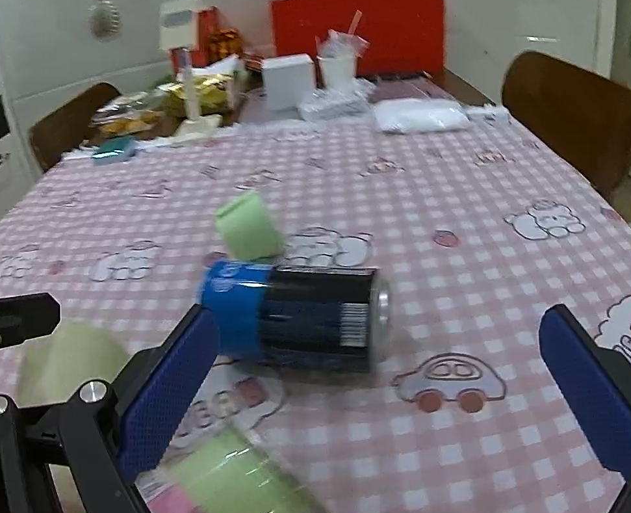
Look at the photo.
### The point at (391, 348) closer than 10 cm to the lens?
no

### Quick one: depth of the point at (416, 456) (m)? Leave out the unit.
0.202

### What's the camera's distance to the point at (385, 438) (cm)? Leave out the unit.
21.4

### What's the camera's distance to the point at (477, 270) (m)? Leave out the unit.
0.313

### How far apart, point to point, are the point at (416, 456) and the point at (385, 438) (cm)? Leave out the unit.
2.1

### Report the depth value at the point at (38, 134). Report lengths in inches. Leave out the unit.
25.5

